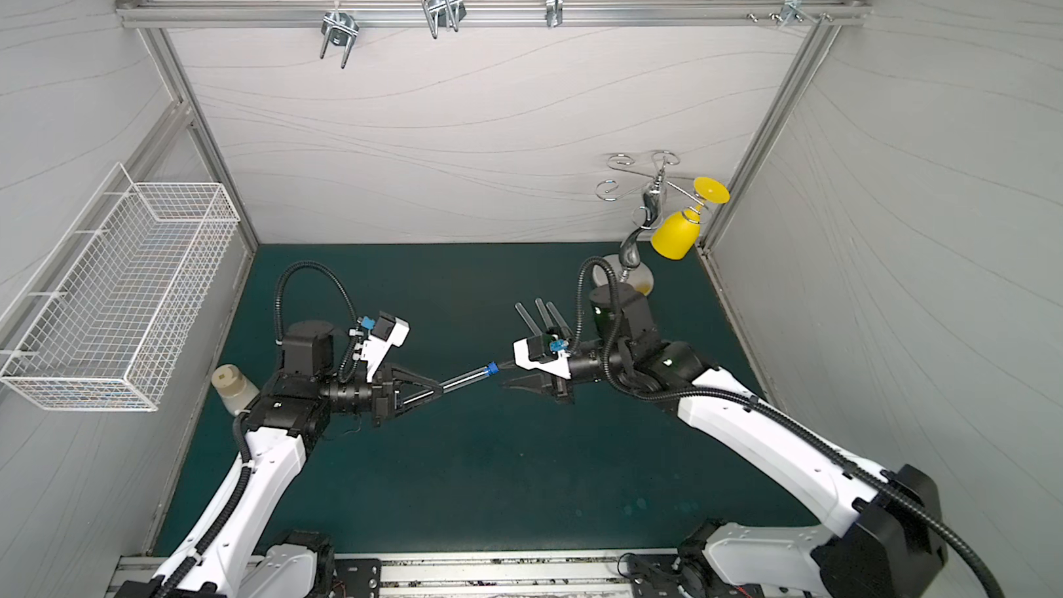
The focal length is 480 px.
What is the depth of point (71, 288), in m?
0.642
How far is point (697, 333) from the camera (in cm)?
109.2
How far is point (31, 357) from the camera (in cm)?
58.5
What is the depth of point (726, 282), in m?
1.224
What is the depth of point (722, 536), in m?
0.647
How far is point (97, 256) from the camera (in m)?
0.693
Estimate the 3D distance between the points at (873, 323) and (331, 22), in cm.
101.9
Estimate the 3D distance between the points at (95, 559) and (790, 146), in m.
1.427
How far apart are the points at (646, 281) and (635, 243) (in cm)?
12.7
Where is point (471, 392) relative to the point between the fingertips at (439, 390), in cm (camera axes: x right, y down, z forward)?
4.6, 0.4, 0.4
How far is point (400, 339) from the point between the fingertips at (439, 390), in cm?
10.0
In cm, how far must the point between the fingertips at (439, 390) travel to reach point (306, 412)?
19.6
